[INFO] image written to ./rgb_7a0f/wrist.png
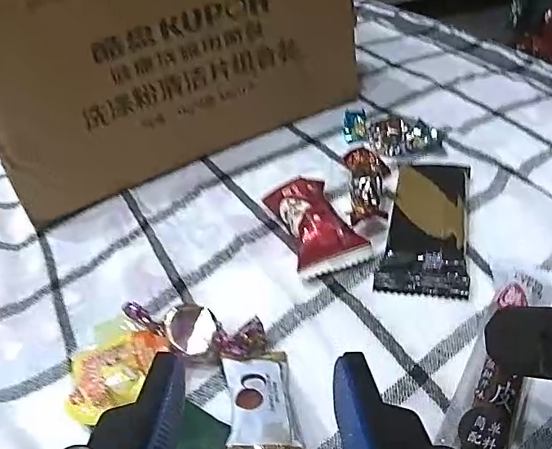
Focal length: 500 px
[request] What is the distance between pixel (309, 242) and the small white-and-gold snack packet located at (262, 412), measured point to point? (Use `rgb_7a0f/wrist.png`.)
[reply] 85 mm.
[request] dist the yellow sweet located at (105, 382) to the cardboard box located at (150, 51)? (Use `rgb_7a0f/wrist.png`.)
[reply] 170 mm.
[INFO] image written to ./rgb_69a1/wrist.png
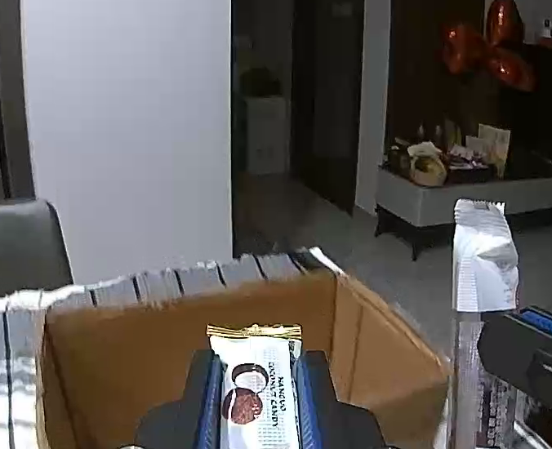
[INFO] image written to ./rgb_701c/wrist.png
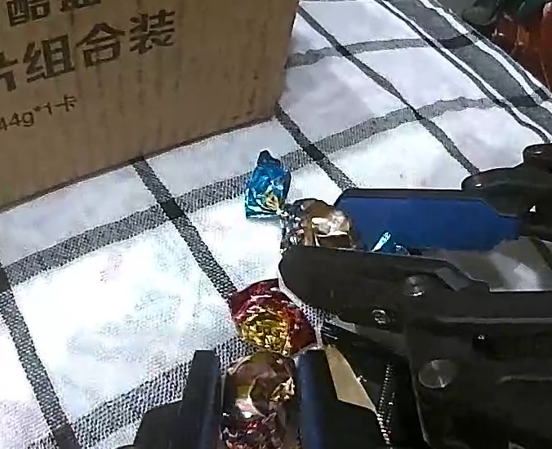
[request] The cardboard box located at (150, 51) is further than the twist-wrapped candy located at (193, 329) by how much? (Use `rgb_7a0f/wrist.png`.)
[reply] 64 mm.
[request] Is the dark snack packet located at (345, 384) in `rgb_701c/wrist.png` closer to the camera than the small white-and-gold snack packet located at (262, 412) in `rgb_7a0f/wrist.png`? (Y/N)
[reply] Y.
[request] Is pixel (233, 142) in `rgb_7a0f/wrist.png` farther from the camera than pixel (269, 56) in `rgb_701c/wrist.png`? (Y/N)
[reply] Y.
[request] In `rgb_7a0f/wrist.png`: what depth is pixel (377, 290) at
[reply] 208 mm.
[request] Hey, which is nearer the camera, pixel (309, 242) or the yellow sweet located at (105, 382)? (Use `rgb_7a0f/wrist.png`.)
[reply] The yellow sweet located at (105, 382).
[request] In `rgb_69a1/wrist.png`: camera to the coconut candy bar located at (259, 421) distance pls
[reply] 104 mm.
